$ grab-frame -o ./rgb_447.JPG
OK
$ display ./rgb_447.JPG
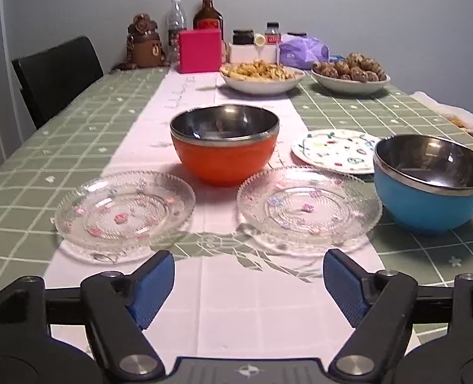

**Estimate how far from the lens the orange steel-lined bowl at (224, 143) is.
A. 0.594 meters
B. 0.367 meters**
B

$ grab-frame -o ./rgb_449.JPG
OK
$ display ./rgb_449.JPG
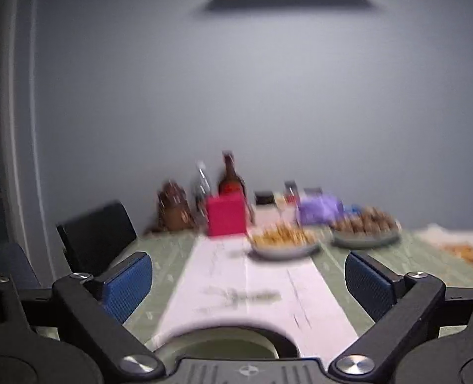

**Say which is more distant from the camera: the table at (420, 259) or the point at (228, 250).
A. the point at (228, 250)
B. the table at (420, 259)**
A

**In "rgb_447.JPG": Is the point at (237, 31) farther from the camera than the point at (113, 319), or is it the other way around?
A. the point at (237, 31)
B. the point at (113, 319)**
A

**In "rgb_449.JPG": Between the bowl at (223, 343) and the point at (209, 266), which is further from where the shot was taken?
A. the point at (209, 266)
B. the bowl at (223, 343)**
A

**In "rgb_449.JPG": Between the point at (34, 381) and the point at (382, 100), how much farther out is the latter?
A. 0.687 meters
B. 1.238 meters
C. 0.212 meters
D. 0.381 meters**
B

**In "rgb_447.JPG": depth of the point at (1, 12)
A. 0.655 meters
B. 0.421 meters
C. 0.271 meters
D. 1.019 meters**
D

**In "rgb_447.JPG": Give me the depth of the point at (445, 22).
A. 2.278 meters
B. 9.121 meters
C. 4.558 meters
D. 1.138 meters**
D

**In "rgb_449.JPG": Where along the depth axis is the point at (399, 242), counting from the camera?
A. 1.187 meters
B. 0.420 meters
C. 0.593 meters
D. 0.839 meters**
D

